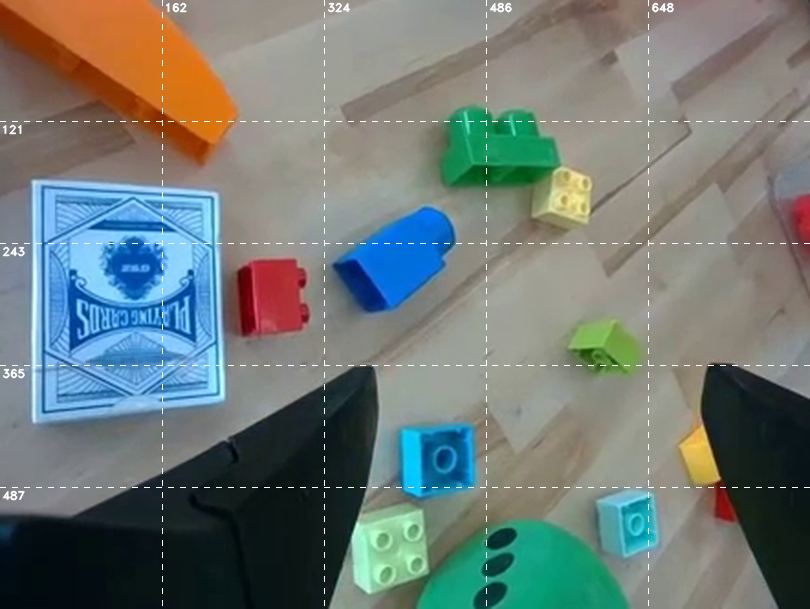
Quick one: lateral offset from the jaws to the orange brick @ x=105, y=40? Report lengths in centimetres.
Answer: 16.1 left
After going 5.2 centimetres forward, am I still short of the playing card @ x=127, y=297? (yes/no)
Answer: yes
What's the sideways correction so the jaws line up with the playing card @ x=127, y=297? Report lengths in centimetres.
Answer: 15.5 left
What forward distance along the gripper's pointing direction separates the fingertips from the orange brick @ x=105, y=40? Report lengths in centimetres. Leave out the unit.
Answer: 15.0
